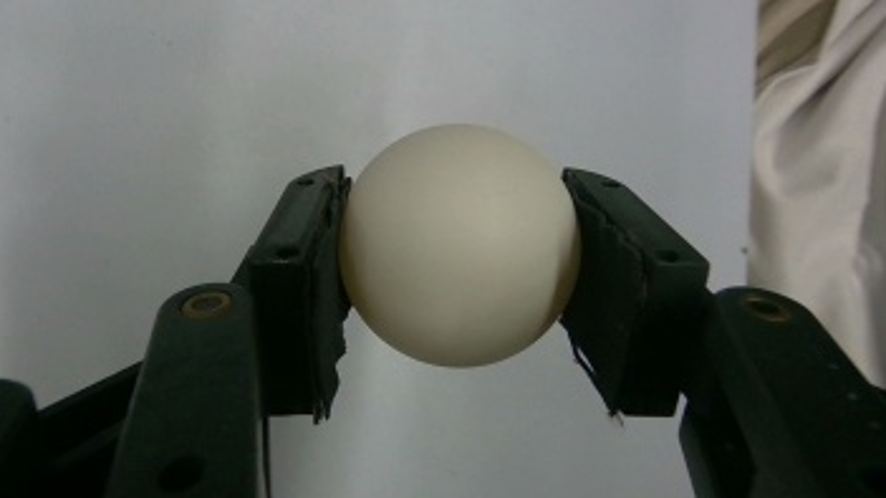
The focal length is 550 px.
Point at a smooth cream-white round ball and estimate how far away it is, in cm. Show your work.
Location: (458, 243)
Edge pixels: (339, 245), (579, 245)
Size in pixels = 579 - 339 = 240 px
Physical size ≈ 3.3 cm
Distance from the camera = focal length · physical size / size in pixels = 550 · 3.3 / 240 = 7.6 cm
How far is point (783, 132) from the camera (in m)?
0.251
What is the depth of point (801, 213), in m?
0.238
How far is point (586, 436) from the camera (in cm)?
19.7
